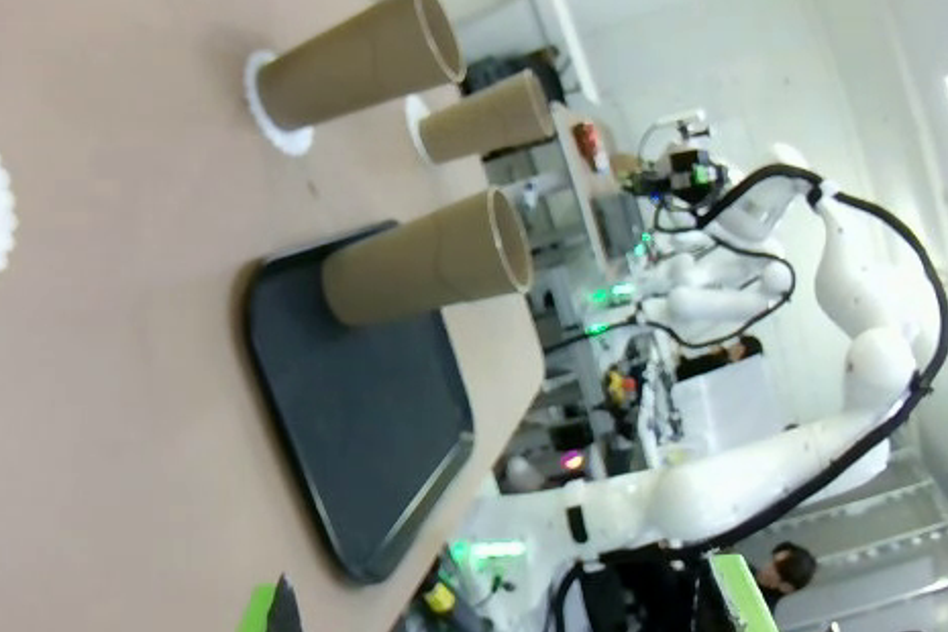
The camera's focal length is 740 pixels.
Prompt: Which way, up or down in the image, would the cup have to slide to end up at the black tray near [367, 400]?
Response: down

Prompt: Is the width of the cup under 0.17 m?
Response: yes

